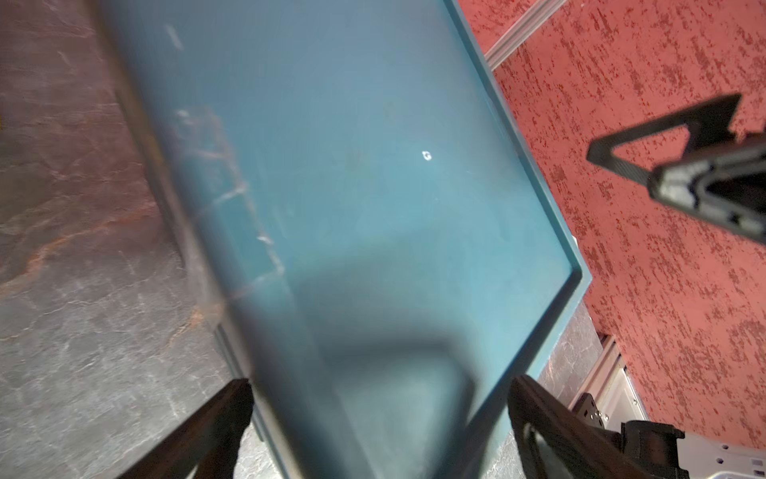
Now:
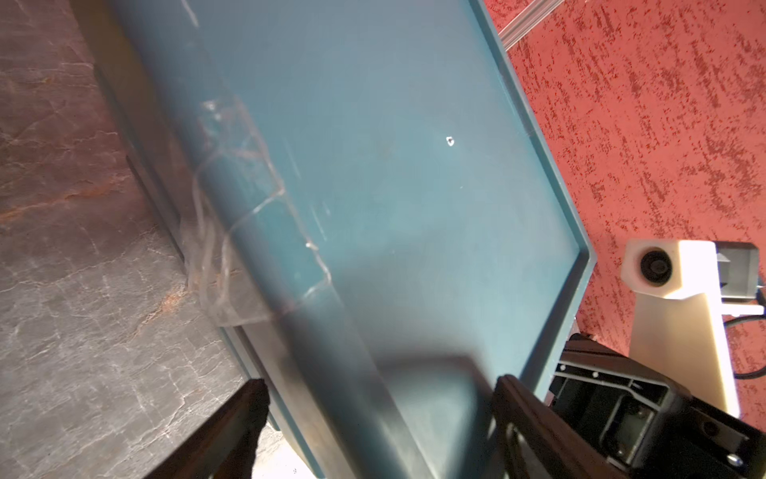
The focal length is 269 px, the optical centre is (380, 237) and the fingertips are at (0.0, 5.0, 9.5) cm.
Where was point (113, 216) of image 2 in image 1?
[146, 239]
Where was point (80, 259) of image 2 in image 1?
[119, 279]
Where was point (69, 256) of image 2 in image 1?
[109, 277]
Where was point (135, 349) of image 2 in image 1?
[167, 361]
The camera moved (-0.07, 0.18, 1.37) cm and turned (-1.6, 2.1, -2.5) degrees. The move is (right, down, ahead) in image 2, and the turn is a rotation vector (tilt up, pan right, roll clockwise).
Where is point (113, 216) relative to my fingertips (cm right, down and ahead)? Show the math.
Same point in image 1: (146, 239)
Lens distortion: small
Without the rotation = (146, 239) rotated by (1.6, -2.1, 2.5) degrees = (128, 221)
Parallax in x = 128 − 113 = 15 px
Pixels from centre = 128 − 380 = -252 px
Depth = (focal length × move right − pixels from centre × move ahead) ÷ parallax = (269 × (-0.07) − (-252) × 1.37) ÷ 15 = (-18.83 − (-345.24)) ÷ 15 = 326.41 ÷ 15 = 21.8 cm
Right of the camera ≈ -21.8 cm
Down from the camera ≈ -1.6 cm
From the fingertips = (right, down, depth) − fingertips = (-21.8, -1.6, 21.8) − (0.0, 5.0, 9.5) = (-21.8, -6.6, 12.3) cm
Between the fingers? no
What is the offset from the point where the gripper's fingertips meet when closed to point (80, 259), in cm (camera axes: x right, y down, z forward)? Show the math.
Same point in image 1: (119, 279)
Lens distortion: small
Without the rotation = (119, 279) rotated by (1.6, -2.1, 2.5) degrees = (99, 261)
Parallax in x = 99 − 80 = 19 px
Pixels from centre = 99 − 380 = -281 px
Depth = (focal length × move right − pixels from centre × move ahead) ÷ parallax = (269 × (-0.07) − (-281) × 1.37) ÷ 19 = (-18.83 − (-384.97)) ÷ 19 = 366.14 ÷ 19 = 19.3 cm
Right of the camera ≈ -21.7 cm
Down from the camera ≈ 1.5 cm
From the fingertips = (right, down, depth) − fingertips = (-21.7, 1.5, 19.3) − (0.0, 5.0, 9.5) = (-21.7, -3.5, 9.8) cm
Between the fingers? no
